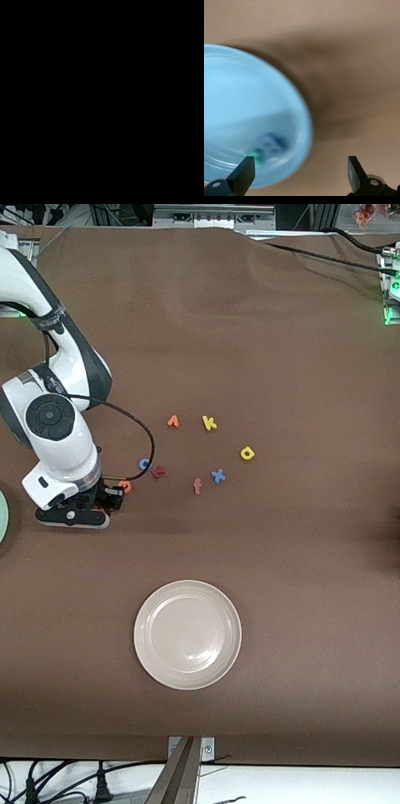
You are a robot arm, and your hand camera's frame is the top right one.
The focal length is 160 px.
depth from camera for the blue plate @ (221, 102)
Options: 29.3 cm | 19.3 cm
19.3 cm
Please tell me whether point (393, 6) or point (215, 95) is farther from the camera.
Options: point (215, 95) | point (393, 6)
point (215, 95)
How far is point (210, 91) from where the picture was taken?
Options: 18.7 cm | 5.9 cm | 10.5 cm
18.7 cm
